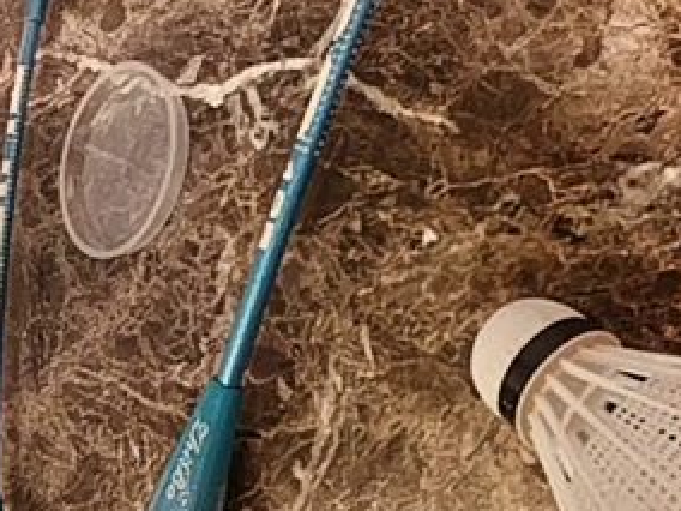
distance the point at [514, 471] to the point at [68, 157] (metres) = 0.207
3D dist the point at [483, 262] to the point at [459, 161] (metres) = 0.025
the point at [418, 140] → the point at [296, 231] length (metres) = 0.044
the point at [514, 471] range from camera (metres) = 0.175
